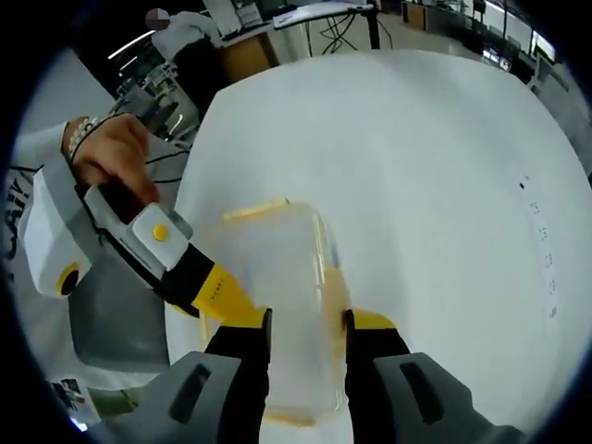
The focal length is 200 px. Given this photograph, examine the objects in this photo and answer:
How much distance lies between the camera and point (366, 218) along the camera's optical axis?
8.07 inches

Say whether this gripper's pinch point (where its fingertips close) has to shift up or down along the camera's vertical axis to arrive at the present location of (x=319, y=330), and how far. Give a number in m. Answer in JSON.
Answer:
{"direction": "down", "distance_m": 0.050}

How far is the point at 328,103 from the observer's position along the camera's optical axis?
293mm

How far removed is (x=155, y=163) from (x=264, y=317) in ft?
1.249

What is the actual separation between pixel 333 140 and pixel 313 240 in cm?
14.7

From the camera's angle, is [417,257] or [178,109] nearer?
[417,257]

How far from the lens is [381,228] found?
0.647 ft

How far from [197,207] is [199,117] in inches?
82.49

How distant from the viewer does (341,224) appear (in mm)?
211

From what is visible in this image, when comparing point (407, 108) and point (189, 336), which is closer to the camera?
point (189, 336)

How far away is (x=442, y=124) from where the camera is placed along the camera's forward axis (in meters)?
0.222

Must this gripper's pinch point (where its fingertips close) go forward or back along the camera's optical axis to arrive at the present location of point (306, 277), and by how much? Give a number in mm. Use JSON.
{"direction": "forward", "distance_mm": 72}

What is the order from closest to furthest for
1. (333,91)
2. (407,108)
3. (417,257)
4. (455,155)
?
1. (417,257)
2. (455,155)
3. (407,108)
4. (333,91)

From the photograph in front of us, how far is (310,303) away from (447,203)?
192mm

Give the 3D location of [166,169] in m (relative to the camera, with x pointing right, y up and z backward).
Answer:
(-0.282, 0.113, -0.318)

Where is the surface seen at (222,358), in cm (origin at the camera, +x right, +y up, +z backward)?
(-2.9, -4.8, -5.4)

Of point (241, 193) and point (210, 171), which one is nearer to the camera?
point (241, 193)

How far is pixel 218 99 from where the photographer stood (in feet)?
1.395

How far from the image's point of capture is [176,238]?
83 millimetres

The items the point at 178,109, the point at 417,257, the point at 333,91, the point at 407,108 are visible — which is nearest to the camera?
the point at 417,257

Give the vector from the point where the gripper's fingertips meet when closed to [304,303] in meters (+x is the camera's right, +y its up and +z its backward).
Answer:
(-0.010, -0.025, -0.062)

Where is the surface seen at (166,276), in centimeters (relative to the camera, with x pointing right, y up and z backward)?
(-7.0, -2.6, -8.0)

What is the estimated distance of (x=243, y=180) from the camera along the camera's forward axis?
0.889 feet

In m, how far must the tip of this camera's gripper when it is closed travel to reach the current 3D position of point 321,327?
0.068

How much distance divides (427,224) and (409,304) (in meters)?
0.088

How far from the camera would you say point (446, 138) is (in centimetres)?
21.3

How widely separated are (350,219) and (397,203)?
5.8 cm
